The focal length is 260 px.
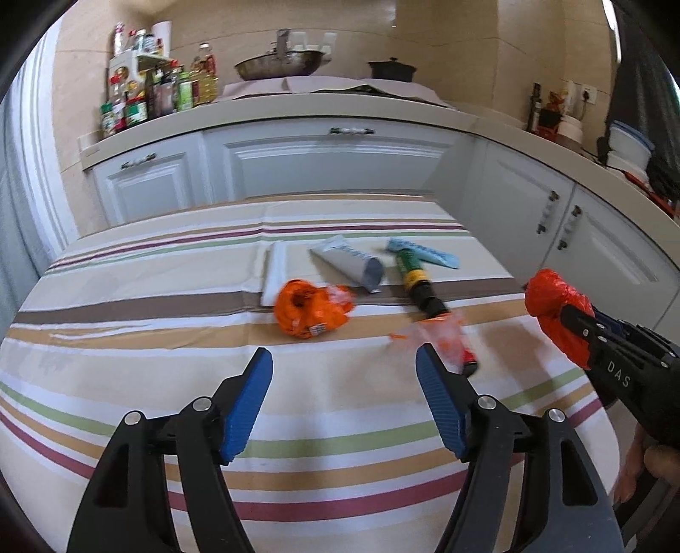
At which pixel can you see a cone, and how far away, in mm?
(349, 268), 237 mm

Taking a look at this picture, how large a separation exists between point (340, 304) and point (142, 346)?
0.585ft

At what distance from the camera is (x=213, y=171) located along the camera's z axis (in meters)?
0.592

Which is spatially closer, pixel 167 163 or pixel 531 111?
pixel 167 163

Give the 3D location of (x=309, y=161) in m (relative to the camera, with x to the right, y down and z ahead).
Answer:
(-0.092, -0.333, 0.641)

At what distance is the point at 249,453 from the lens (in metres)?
0.125

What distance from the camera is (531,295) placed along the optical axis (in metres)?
0.182

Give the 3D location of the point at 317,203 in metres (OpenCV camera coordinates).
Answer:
(-0.042, -0.131, 0.398)

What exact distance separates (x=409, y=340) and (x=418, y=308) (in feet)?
0.230

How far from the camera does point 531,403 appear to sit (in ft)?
0.489

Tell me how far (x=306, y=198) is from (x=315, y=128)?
1.030ft

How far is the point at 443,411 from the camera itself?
78 millimetres

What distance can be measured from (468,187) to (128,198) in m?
1.081

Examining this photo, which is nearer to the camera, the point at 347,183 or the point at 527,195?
the point at 527,195

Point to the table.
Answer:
[128,383]

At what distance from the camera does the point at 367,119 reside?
589 millimetres

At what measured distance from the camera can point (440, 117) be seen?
60.2 cm

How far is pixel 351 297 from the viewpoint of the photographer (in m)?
0.200

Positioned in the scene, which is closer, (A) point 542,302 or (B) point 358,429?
(B) point 358,429
